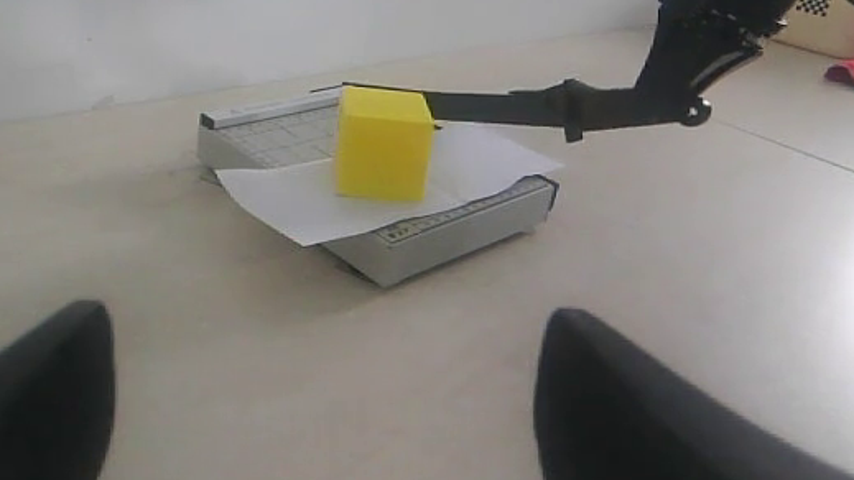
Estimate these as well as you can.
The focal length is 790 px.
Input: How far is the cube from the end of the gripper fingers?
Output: Estimated at 41.9 centimeters.
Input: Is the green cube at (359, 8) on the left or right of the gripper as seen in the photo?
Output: I don't see the green cube anywhere in the frame.
